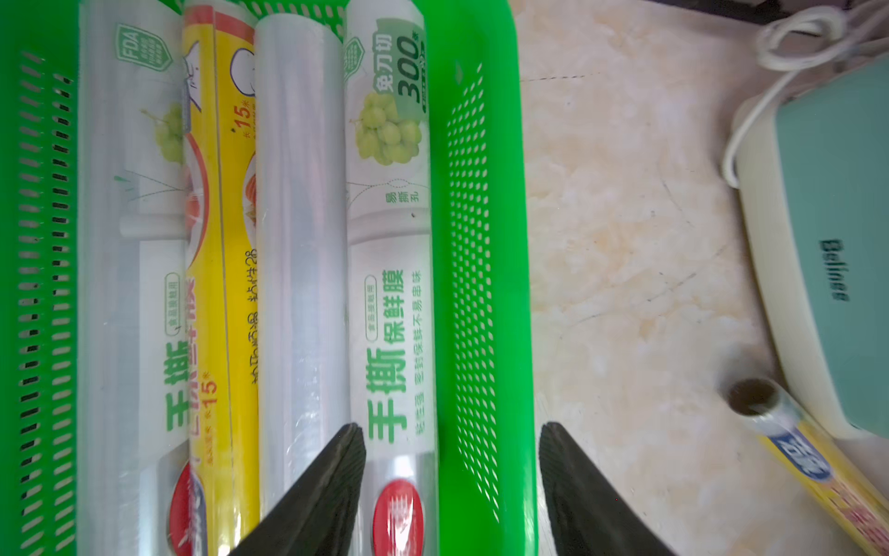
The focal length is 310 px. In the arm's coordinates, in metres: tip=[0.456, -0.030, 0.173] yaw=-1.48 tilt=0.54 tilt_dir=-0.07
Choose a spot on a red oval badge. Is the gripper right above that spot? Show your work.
Red oval badge: pixel (399, 506)
Going straight down, the gripper lands at: (435, 375)
Error right in the image ≈ -0.018 m
Error up in the image ≈ -0.058 m
Image right, in the arm's axes = (cos(yaw), sin(yaw)) = (cos(-1.48), sin(-1.48)) = (0.091, -0.996)
Image up, in the arm's axes = (-sin(yaw), cos(yaw)) = (0.996, 0.091)
Move = error right * image right + error up * image up = -0.018 * (0.091, -0.996) + (-0.058) * (0.996, 0.091) = (-0.059, 0.013) m
Goal = tip + move = (0.456, -0.030) + (-0.059, 0.013) = (0.397, -0.017) m
Distance to move = sqrt((-0.059)^2 + 0.013^2) = 0.060 m
Lined up (within 0.02 m)? 0.060 >= 0.02, so no
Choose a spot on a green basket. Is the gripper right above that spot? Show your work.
Green basket: pixel (479, 226)
Going straight down, the gripper lands at: (435, 375)
Error right in the image ≈ 0.027 m
Error up in the image ≈ 0.079 m
Image right, in the arm's axes = (cos(yaw), sin(yaw)) = (cos(-1.48), sin(-1.48)) = (0.091, -0.996)
Image up, in the arm's axes = (-sin(yaw), cos(yaw)) = (0.996, 0.091)
Move = error right * image right + error up * image up = 0.027 * (0.091, -0.996) + 0.079 * (0.996, 0.091) = (0.081, -0.020) m
Goal = tip + move = (0.456, -0.030) + (0.081, -0.020) = (0.537, -0.050) m
Distance to move = sqrt(0.081^2 + (-0.020)^2) = 0.083 m
Lined up (within 0.02 m)? 0.083 >= 0.02, so no
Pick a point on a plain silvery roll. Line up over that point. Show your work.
Plain silvery roll: pixel (301, 149)
Going straight down, the gripper lands at: (435, 375)
Error right in the image ≈ -0.072 m
Error up in the image ≈ 0.114 m
Image right, in the arm's axes = (cos(yaw), sin(yaw)) = (cos(-1.48), sin(-1.48)) = (0.091, -0.996)
Image up, in the arm's axes = (-sin(yaw), cos(yaw)) = (0.996, 0.091)
Move = error right * image right + error up * image up = -0.072 * (0.091, -0.996) + 0.114 * (0.996, 0.091) = (0.107, 0.082) m
Goal = tip + move = (0.456, -0.030) + (0.107, 0.082) = (0.563, 0.052) m
Distance to move = sqrt(0.107^2 + 0.082^2) = 0.135 m
Already lined up (within 0.02 m)? 0.135 >= 0.02, so no
